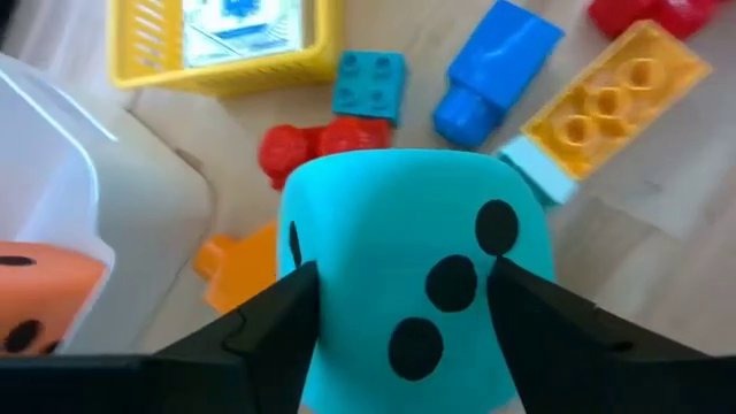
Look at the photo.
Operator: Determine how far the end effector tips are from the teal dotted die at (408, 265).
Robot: About 1.7 cm.
